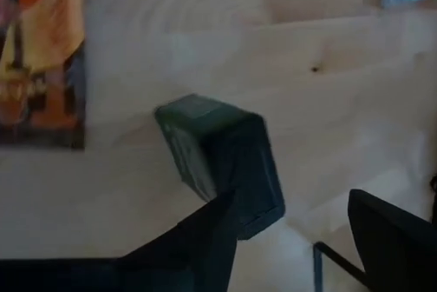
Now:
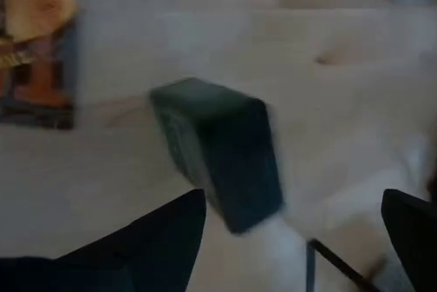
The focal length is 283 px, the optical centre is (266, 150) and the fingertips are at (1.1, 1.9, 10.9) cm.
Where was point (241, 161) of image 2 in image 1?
[242, 172]
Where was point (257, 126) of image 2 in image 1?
[256, 139]
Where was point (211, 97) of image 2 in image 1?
[210, 113]
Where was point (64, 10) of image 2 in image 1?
[73, 41]
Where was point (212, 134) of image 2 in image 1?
[214, 147]
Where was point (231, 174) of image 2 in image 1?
[234, 184]
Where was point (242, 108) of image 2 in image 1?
[240, 122]
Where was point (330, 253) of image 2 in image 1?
[338, 256]
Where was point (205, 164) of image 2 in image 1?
[209, 175]
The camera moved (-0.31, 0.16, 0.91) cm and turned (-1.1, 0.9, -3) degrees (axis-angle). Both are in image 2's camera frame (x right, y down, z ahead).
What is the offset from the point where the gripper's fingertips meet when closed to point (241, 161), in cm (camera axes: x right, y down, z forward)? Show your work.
Same point in image 1: (242, 172)
Lens distortion: small
With the camera's turn undone = (242, 172) rotated by (1.1, -0.9, 3) degrees = (237, 165)
Shift in x = 237 - 241 = -4 px, too small to triangulate
Depth: about 11.9 cm
Right of the camera = (x - centre x) * depth / focal length = (241 - 266) * 11.9 / 283 = -1.1 cm
Down from the camera = (y - centre y) * depth / focal length = (161 - 150) * 11.9 / 283 = 0.5 cm
Offset = (right, down, depth) - fingertips = (-1.1, 0.5, 11.9) - (1.1, 1.9, 10.9) = (-2.2, -1.4, 1.0) cm
Between the fingers? maybe
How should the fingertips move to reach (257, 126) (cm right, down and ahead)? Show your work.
Same point in image 1: (256, 139)
Lens distortion: small
With the camera's turn undone = (256, 139) rotated by (1.1, -0.9, 3) degrees = (252, 133)
Shift in y = 133 - 126 = 7 px, too small to triangulate
Depth: about 11.8 cm
Right of the camera = (x - centre x) * depth / focal length = (257 - 266) * 11.8 / 283 = -0.4 cm
Down from the camera = (y - centre y) * depth / focal length = (126 - 150) * 11.8 / 283 = -1.0 cm
Offset = (right, down, depth) - fingertips = (-0.4, -1.0, 11.8) - (1.1, 1.9, 10.9) = (-1.5, -2.9, 0.9) cm
Between the fingers? no
